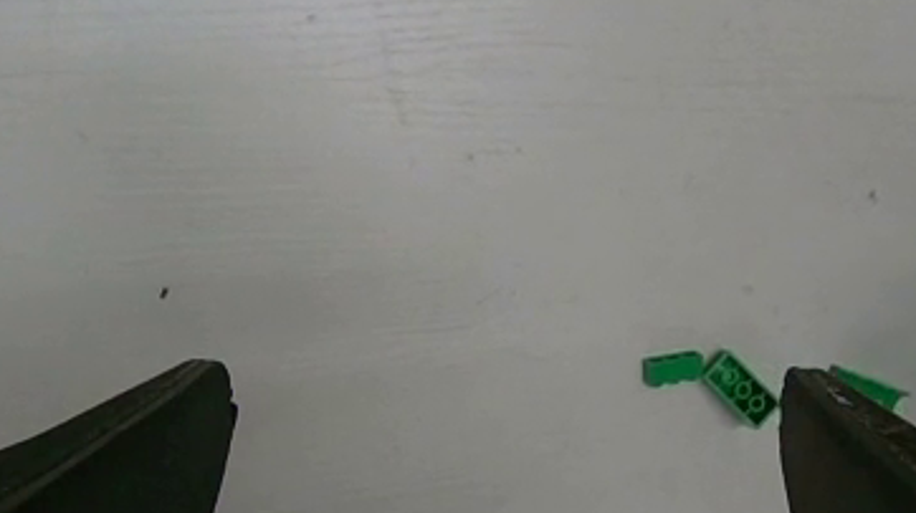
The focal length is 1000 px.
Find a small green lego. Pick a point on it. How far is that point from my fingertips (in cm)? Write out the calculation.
Where the fingertips would meet: at (499, 389), depth ≈ 14.9 cm
Small green lego: at (724, 380), depth ≈ 41.1 cm
Forward = object depth - fingertip depth = 41.1 - 14.9 = 26.2 cm
Right of the fingertips ≈ 8.4 cm
Down from the fingertips ≈ 2.6 cm
Total distance = sqrt(forward^2 + right^2 + down^2) = sqrt(26.2^2 + 8.4^2 + 2.6^2) = 27.6 cm
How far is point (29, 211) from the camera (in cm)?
32.0
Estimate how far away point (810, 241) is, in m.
0.423
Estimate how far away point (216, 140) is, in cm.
33.5
